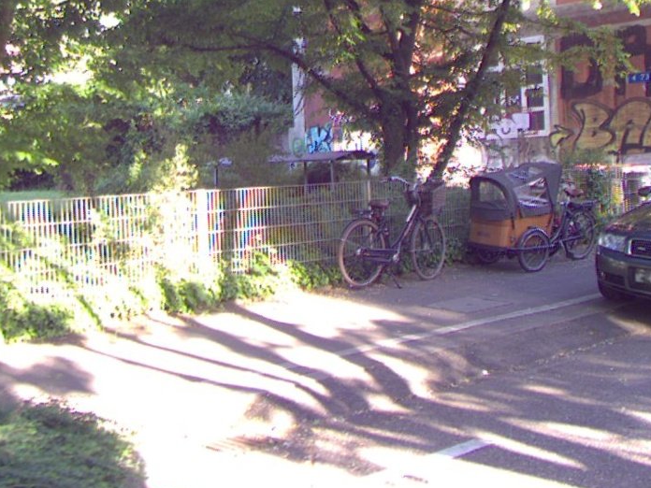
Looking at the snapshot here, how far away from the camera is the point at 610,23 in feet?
64.2

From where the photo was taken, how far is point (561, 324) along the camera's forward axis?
867 cm

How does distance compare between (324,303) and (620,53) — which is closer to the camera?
(324,303)

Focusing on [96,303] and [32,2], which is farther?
[32,2]

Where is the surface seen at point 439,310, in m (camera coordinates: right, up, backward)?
(1.01, -0.58, -9.06)

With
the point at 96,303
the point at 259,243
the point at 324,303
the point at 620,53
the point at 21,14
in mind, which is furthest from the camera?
the point at 620,53

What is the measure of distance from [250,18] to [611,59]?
7.62 meters

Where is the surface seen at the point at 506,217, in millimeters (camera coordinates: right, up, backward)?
(2099, 328, -11689)

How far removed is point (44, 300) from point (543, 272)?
20.0 ft

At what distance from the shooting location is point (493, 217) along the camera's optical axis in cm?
1182

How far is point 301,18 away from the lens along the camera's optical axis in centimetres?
1565

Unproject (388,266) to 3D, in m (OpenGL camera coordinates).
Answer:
(0.66, -0.23, -10.67)

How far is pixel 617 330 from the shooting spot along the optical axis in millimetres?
8773

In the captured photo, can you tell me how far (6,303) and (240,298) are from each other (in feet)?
8.52

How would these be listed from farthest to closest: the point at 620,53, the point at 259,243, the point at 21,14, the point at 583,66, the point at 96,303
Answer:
the point at 583,66 > the point at 620,53 > the point at 259,243 > the point at 21,14 > the point at 96,303

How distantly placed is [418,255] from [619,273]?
2719mm

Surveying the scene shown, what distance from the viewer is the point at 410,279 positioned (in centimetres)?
1087

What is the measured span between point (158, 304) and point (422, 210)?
3559mm

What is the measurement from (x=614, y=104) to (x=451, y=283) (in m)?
10.6

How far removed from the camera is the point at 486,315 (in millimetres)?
8898

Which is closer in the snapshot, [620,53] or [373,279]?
[373,279]

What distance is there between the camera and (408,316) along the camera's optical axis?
8808 millimetres

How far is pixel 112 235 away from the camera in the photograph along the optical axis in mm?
9557
